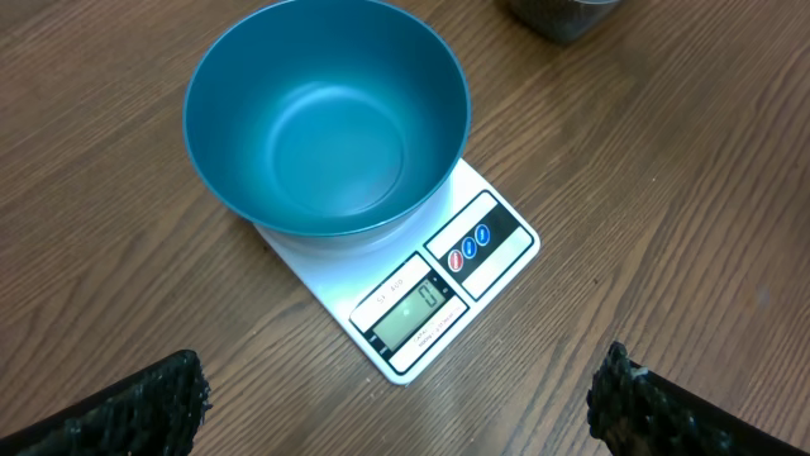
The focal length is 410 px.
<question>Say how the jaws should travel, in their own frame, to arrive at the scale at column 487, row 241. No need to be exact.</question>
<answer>Go 6 cm right, 7 cm down and 20 cm forward.</answer>
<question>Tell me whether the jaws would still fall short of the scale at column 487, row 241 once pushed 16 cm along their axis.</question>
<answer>yes</answer>
